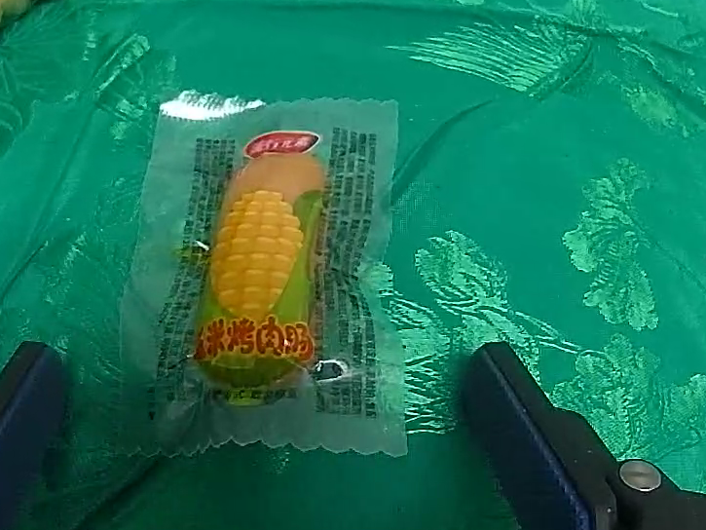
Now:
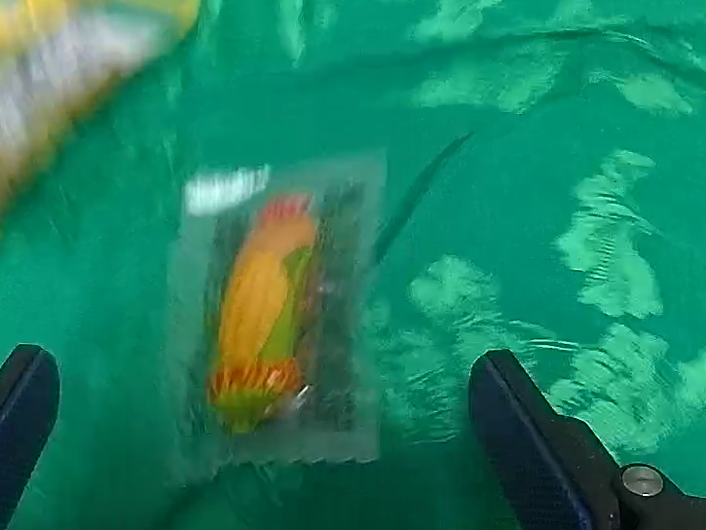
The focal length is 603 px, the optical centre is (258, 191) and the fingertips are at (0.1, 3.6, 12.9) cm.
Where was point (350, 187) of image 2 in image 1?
[359, 136]
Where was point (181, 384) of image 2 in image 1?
[151, 329]
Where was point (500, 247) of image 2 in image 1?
[505, 233]
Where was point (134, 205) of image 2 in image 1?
[92, 103]
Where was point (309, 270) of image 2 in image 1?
[320, 221]
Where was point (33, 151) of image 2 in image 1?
out of view
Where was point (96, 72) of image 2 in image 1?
out of view
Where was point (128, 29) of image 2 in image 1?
out of view
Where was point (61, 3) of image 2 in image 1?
out of view
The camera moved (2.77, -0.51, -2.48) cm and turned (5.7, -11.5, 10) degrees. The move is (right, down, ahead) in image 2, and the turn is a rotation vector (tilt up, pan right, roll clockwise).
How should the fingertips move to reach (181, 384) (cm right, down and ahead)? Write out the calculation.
Same point in image 1: (151, 329)
Lens distortion: small
Corrected for the turn = (151, 329) rotated by (-5.7, 11.5, -10) degrees = (303, 398)
Disparity in x = 303 − 181 = 122 px
Pixels from centre = 303 − 258 = 45 px
Depth = (focal length × move right − pixels from centre × move ahead) / disparity = (603 × 2.77 − 45 × (-2.48)) / 122 = (1670.31 − (-111.6)) / 122 = 1781.91 / 122 = 14.6 cm
Right of the camera ≈ -1.9 cm
Down from the camera ≈ 4.9 cm
From the fingertips = (right, down, depth) − fingertips = (-1.9, 4.9, 14.6) − (0.1, 3.6, 12.9) = (-2.0, 1.3, 1.7) cm
If I closed now, would that point be between the fingertips? maybe
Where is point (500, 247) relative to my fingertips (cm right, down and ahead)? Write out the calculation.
Same point in image 1: (505, 233)
Lens distortion: large, but it has little effect on this depth
Corrected for the turn = (505, 233) rotated by (-5.7, 11.5, -10) degrees = (674, 241)
Disparity in x = 674 − 500 = 174 px
Pixels from centre = 674 − 258 = 416 px
Depth = (focal length × move right − pixels from centre × move ahead) / disparity = (603 × 2.77 − 416 × (-2.48)) / 174 = (1670.31 − (-1031.68)) / 174 = 2701.99 / 174 = 15.5 cm
Right of the camera ≈ 6.6 cm
Down from the camera ≈ 1.5 cm
From the fingertips = (right, down, depth) − fingertips = (6.6, 1.5, 15.5) − (0.1, 3.6, 12.9) = (6.5, -2.1, 2.6) cm
If I closed now, would that point be between the fingertips? no
